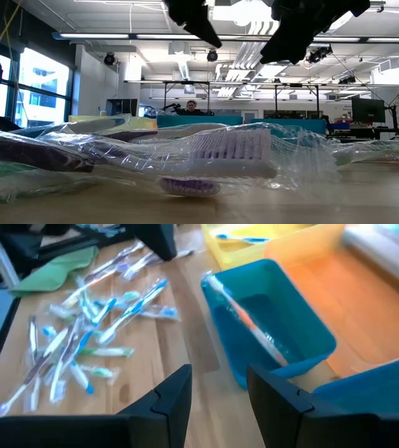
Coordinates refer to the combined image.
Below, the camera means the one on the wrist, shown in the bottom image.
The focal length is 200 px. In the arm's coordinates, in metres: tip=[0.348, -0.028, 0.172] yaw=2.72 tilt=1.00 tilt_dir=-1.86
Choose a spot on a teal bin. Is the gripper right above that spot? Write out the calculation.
Teal bin: pixel (264, 308)
Spot straight below the gripper: (240, 433)
Offset right in the picture: about 0.061 m
Offset up in the picture: about 0.196 m
Picture right, in the arm's axes = (cos(yaw), sin(yaw)) = (cos(2.72), sin(2.72)) = (-0.912, 0.409)
Picture up, in the arm's axes = (-sin(yaw), cos(yaw)) = (-0.409, -0.912)
Move = offset right * picture right + offset up * picture up = 0.061 * (-0.912, 0.409) + 0.196 * (-0.409, -0.912) = (-0.136, -0.154) m
New position = tip + move = (0.348, -0.028) + (-0.136, -0.154) = (0.212, -0.182) m
Distance to move = sqrt((-0.136)^2 + (-0.154)^2) = 0.205 m
Lined up (within 0.02 m)? 0.205 >= 0.02, so no
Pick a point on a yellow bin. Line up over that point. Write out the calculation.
Yellow bin: pixel (243, 238)
Spot straight below the gripper: (240, 433)
Offset right in the picture: about 0.048 m
Offset up in the picture: about 0.399 m
Picture right, in the arm's axes = (cos(yaw), sin(yaw)) = (cos(2.72), sin(2.72)) = (-0.912, 0.409)
Picture up, in the arm's axes = (-sin(yaw), cos(yaw)) = (-0.409, -0.912)
Move = offset right * picture right + offset up * picture up = 0.048 * (-0.912, 0.409) + 0.399 * (-0.409, -0.912) = (-0.207, -0.344) m
New position = tip + move = (0.348, -0.028) + (-0.207, -0.344) = (0.141, -0.372) m
Distance to move = sqrt((-0.207)^2 + (-0.344)^2) = 0.401 m
Lined up to begin with (within 0.02 m)? 0.401 >= 0.02, so no
